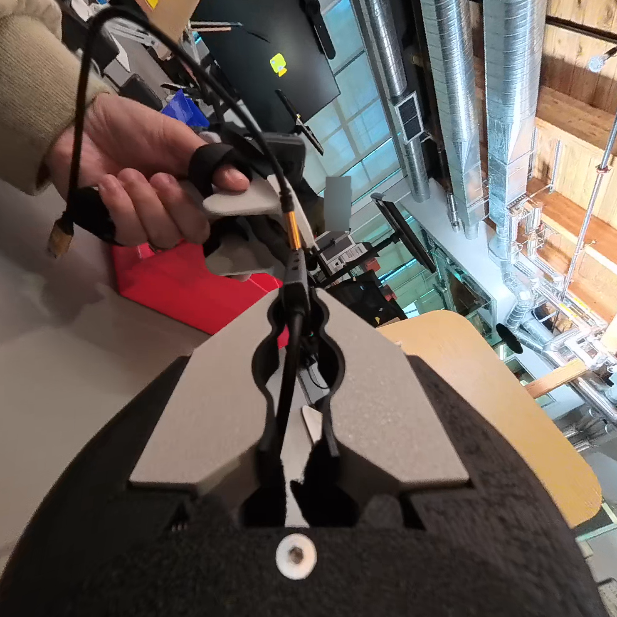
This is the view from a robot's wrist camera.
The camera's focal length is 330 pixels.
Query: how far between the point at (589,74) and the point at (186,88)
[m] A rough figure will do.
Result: about 3.6 metres
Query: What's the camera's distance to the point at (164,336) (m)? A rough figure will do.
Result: about 0.3 metres
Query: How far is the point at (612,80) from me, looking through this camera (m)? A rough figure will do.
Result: about 2.9 metres
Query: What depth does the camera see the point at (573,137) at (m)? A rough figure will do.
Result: about 3.2 metres
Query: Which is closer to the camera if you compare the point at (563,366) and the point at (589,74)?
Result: the point at (589,74)
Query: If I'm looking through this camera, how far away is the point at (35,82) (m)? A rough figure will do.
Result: about 0.2 metres
